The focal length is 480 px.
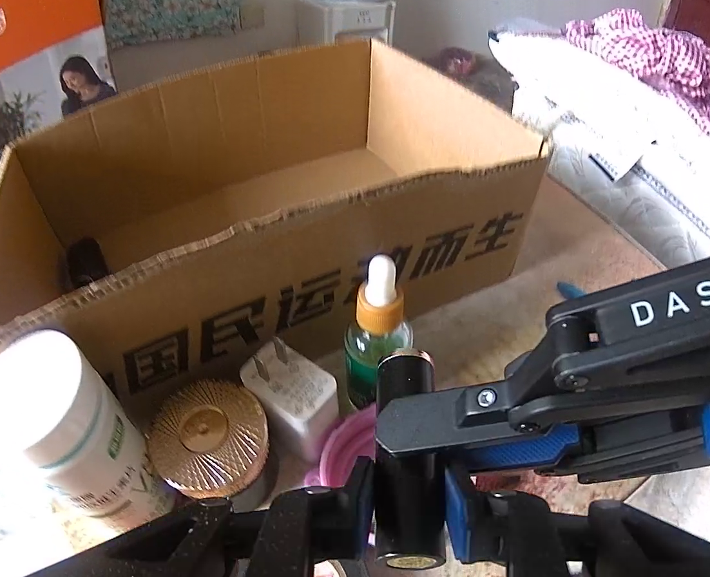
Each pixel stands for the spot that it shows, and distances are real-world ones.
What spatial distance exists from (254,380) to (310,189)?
229 millimetres

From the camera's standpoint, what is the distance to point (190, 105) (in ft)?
1.145

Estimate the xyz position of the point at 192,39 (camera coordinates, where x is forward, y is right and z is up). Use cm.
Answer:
(145.6, -58.0, 88.3)

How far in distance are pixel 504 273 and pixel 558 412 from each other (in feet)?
0.742

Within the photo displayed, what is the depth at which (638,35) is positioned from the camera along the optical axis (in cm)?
46.6

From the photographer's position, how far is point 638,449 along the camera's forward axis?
142mm

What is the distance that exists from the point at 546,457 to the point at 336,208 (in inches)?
5.17

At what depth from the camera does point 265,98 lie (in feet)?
1.236

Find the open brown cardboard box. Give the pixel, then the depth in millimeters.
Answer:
(448, 226), 252 millimeters

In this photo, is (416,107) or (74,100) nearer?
(416,107)

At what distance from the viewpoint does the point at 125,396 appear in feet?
0.707

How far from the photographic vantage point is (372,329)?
0.210 m

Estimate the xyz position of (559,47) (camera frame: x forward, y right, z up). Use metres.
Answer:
(0.551, 0.262, 0.337)

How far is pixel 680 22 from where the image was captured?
6.836ft

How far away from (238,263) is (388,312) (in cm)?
6.8

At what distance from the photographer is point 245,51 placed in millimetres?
1580

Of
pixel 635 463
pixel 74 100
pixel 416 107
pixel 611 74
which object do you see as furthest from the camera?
pixel 74 100

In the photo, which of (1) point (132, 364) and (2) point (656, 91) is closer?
(1) point (132, 364)
